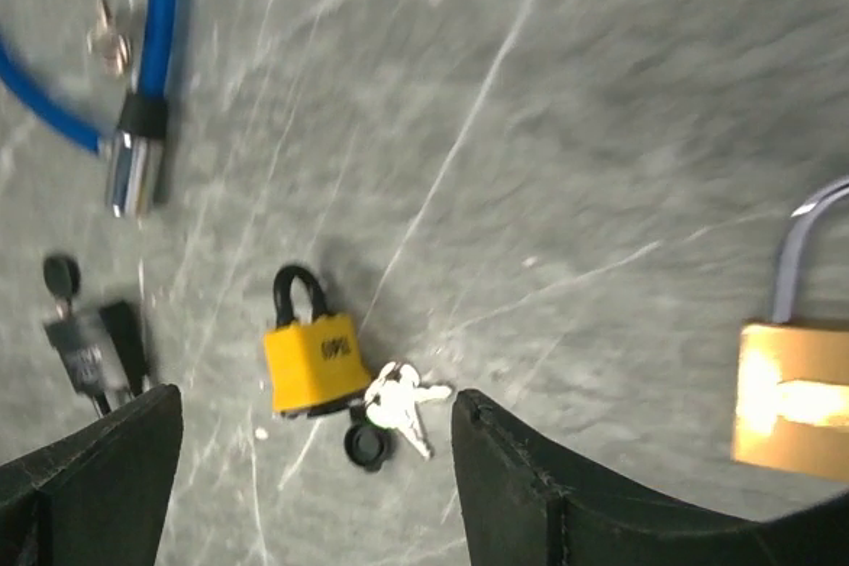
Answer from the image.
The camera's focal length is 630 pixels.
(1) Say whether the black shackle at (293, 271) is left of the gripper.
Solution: Yes
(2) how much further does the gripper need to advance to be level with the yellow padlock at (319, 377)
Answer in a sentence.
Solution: The approach depth from the fingertips to the yellow padlock at (319, 377) is about 6.9 cm.
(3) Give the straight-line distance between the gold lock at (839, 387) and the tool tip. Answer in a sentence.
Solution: The Euclidean distance from the gripper fingertips to the gold lock at (839, 387) is 16.9 cm.
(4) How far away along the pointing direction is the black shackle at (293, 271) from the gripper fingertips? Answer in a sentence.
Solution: The forward offset of the black shackle at (293, 271) from the gripper's fingertips along the approach axis is 11.7 cm.
